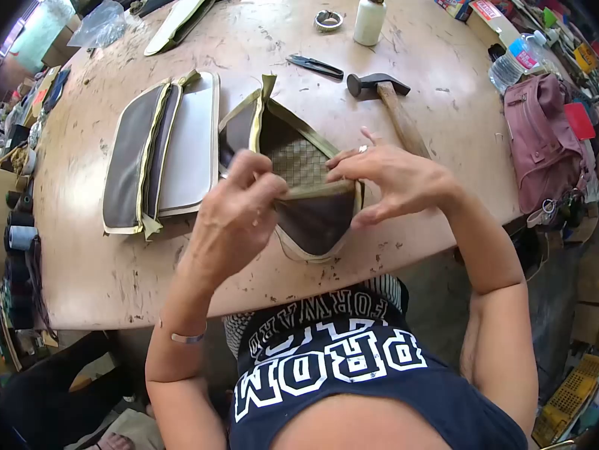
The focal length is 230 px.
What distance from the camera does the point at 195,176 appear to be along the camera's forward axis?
0.273 m

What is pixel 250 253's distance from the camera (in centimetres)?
18.7

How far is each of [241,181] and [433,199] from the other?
0.163 metres

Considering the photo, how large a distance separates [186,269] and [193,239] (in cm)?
2.7

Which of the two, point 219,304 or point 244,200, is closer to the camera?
point 244,200

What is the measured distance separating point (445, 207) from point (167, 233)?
0.344 meters

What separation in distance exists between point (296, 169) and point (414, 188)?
15.3cm

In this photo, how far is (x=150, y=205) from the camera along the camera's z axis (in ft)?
0.803

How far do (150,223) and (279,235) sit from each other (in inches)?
6.37

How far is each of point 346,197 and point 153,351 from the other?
27.3cm

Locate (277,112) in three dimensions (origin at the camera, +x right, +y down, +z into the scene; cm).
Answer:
(-2.6, -13.1, 24.6)

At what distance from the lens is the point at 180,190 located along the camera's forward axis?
0.270 m

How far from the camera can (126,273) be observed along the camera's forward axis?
0.286m

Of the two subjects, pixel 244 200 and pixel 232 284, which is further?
pixel 232 284

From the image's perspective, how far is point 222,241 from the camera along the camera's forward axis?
0.557ft

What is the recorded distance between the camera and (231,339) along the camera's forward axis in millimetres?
412

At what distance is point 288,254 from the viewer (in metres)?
0.277

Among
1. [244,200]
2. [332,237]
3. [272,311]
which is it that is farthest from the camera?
[272,311]

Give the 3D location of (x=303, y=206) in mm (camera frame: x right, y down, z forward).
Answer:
(4, -20, 253)

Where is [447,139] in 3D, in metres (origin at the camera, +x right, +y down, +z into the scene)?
(0.228, -0.133, 0.283)

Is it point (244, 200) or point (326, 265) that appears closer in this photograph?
point (244, 200)

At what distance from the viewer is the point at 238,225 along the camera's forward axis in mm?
165

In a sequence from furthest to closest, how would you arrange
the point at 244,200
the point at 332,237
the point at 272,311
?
the point at 272,311
the point at 332,237
the point at 244,200
